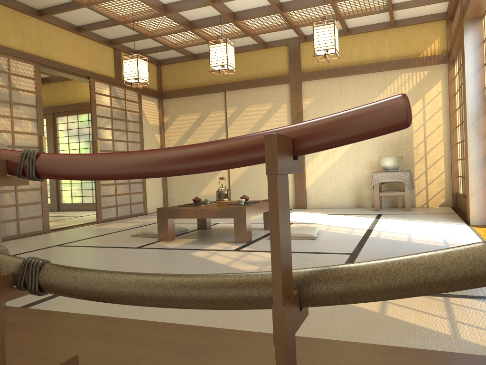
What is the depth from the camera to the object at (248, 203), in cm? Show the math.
Edge pixels: (226, 204), (264, 202)
True span across the line of sight ≈ 41.2 cm
Apparent span = √((264 − 226)² + (204 − 202)²) = 38 px
Focal length ≈ 420 px
Depth = focal length × true span ÷ apparent span = 420 × 41.2 ÷ 38 = 455.4 cm
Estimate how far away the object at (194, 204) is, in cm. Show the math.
Edge pixels: (177, 205), (216, 203)
True span across the line of sight ≈ 44.4 cm
Apparent span = √((216 − 177)² + (205 − 203)²) = 39 px
Depth = focal length × true span ÷ apparent span = 420 × 44.4 ÷ 39 = 478.2 cm
